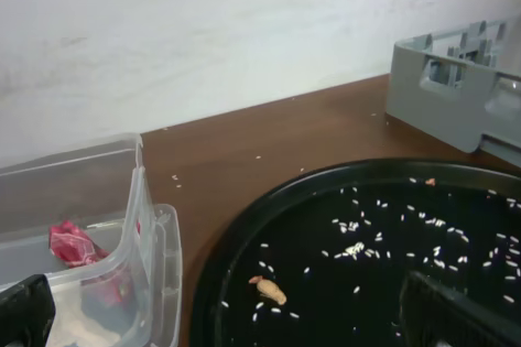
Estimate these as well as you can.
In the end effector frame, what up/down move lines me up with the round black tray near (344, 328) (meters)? down: 0.143
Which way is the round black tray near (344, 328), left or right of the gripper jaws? right
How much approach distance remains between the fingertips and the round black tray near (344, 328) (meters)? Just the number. 0.105
